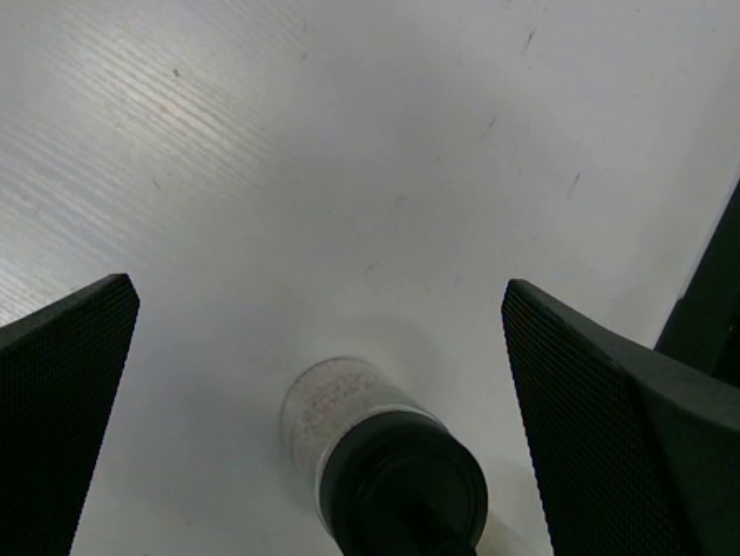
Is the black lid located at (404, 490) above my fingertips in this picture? No.
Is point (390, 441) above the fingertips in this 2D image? No.
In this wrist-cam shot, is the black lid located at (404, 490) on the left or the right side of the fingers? To bring the tool in line with the black lid located at (404, 490), nudge it right.
